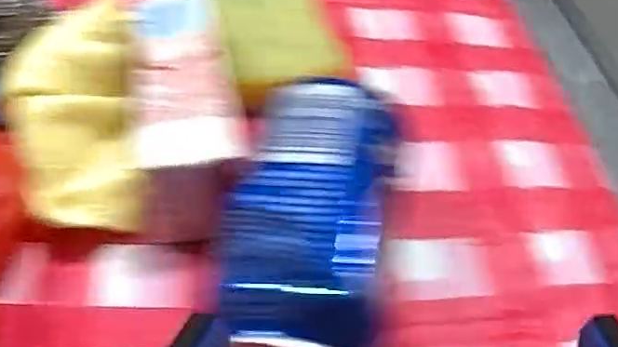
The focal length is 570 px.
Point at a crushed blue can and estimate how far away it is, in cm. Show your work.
Position in the image: (302, 210)
Opposite edges: (222, 230), (380, 247)
Apparent span = sqrt((380 - 222)^2 + (247 - 230)^2) = 159 px
Physical span ≈ 5.1 cm
Distance = focal length * physical span / apparent span = 570 * 5.1 / 159 = 18.3 cm
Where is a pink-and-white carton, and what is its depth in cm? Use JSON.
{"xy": [181, 97], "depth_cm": 21.4}
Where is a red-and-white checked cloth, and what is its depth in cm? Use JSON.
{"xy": [434, 97], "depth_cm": 31.3}
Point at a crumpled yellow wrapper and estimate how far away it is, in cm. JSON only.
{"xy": [78, 117], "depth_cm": 21.8}
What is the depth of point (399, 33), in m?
0.34
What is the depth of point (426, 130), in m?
0.30
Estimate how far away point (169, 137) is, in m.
0.20
